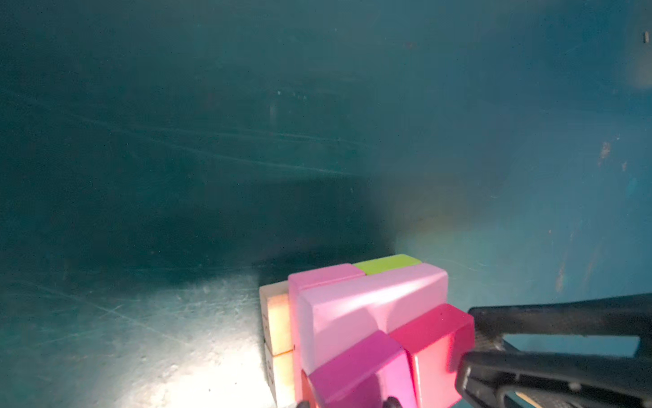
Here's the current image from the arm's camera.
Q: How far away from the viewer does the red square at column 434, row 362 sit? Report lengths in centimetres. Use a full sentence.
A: Relative to the camera, the red square at column 434, row 362 sits at a depth of 10.3 centimeters.
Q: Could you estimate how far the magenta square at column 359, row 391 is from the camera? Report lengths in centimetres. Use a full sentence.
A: Judging by eye, the magenta square at column 359, row 391 is 8.9 centimeters from the camera.
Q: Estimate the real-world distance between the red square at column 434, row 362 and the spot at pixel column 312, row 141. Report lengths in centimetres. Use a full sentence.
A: A string stretched from the red square at column 434, row 362 to the spot at pixel column 312, row 141 would measure 9.6 centimeters.
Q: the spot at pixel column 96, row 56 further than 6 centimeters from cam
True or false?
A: true
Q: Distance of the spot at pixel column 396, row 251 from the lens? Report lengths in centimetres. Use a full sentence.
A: The photo places the spot at pixel column 396, row 251 at a depth of 16.1 centimeters.
